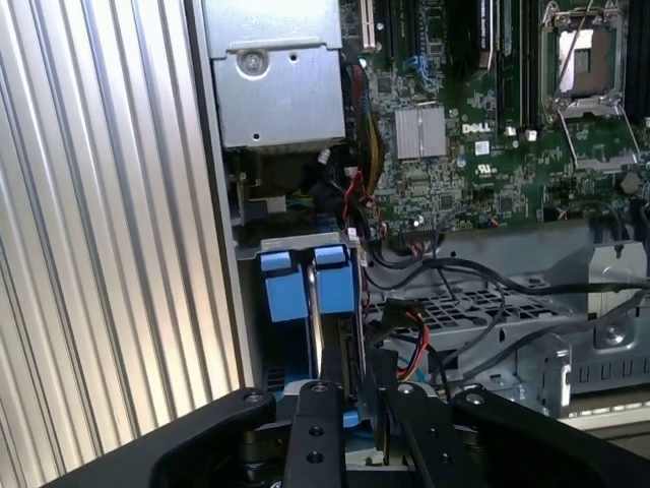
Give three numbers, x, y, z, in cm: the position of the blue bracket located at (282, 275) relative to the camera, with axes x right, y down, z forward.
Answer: (-2.5, 1.5, 22.9)
